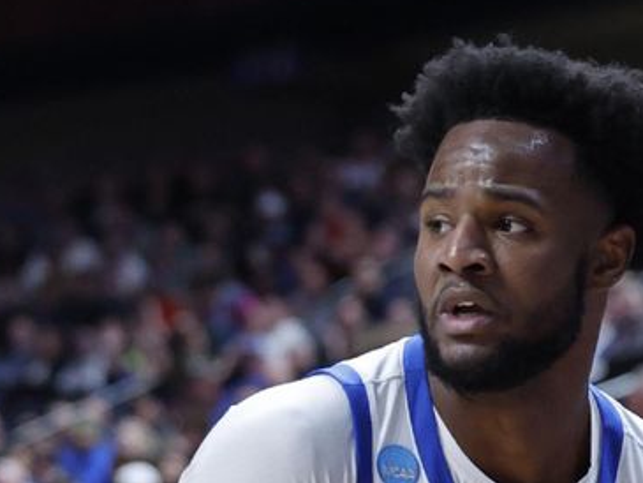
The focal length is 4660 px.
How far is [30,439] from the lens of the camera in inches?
1261

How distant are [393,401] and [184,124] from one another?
4385cm

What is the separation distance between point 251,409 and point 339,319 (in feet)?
74.9

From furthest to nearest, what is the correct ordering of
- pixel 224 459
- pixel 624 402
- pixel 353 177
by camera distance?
pixel 353 177 → pixel 624 402 → pixel 224 459

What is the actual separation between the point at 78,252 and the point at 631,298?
13807mm

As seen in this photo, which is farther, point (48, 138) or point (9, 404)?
point (48, 138)

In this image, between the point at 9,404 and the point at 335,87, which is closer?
the point at 9,404

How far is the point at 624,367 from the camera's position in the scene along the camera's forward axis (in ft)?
79.4

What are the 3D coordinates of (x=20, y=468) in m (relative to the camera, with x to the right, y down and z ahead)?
(-1.83, 1.37, 28.27)

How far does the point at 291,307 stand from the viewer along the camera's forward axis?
33.2 metres

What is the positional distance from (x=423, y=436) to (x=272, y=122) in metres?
42.9

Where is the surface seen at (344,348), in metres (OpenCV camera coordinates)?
(0.14, 0.64, 27.97)

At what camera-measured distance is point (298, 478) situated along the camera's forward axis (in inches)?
260

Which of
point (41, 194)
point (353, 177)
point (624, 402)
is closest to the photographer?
point (624, 402)

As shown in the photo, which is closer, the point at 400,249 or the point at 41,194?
the point at 400,249

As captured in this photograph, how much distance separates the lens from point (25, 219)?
4409 cm

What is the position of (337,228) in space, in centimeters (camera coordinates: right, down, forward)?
(12, -10, 3494)

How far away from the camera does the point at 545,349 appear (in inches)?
269

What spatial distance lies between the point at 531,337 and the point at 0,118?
45.3 m

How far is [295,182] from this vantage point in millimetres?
38702

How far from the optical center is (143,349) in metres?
33.1

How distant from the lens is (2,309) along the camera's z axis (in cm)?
3855

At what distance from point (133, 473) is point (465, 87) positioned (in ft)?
54.5
